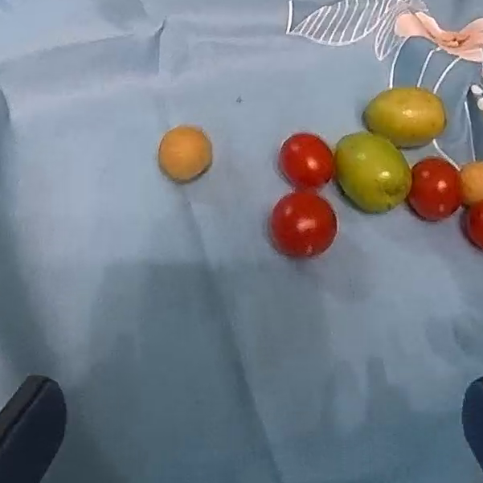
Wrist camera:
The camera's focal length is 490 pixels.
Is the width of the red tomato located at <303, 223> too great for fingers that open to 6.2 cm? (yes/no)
No.

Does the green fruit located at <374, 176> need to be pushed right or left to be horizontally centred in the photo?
Left.

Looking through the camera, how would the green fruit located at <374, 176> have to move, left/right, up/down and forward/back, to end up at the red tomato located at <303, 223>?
Left: 3.5 cm; down: 2.2 cm; back: 1.9 cm.

